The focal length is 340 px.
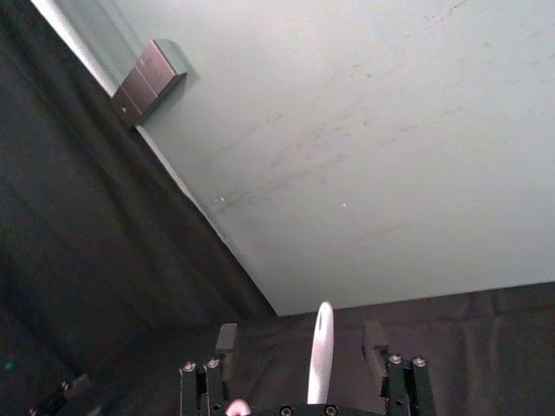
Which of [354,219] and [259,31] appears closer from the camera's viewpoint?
[259,31]

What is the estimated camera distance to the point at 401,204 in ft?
2.288

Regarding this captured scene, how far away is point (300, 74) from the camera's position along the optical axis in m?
0.659

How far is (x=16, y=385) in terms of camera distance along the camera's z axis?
751 millimetres

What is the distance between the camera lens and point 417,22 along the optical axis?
0.530m

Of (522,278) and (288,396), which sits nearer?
(288,396)

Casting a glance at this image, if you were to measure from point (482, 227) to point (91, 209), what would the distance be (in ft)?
2.981

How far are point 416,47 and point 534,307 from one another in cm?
42.5

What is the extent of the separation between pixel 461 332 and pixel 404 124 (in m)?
0.398

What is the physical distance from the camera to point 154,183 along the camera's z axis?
0.945 m

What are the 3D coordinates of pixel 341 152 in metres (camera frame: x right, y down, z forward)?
(0.132, -0.114, 0.703)

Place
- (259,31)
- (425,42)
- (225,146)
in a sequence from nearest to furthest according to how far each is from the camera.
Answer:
(425,42), (259,31), (225,146)

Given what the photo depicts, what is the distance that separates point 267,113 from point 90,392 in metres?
0.752

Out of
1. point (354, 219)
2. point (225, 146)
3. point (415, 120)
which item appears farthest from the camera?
point (225, 146)

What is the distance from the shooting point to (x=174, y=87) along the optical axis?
0.822m

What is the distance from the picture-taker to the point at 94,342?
866mm

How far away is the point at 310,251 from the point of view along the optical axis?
2.896 feet

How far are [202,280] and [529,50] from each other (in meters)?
0.894

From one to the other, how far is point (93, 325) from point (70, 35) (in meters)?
0.752

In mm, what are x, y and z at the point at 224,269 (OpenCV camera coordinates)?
(-154, 179, 992)

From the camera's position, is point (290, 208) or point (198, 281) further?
point (198, 281)

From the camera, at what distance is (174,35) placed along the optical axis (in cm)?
74.6

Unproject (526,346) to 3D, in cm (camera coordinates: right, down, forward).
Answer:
(21.0, 11.6, 28.5)
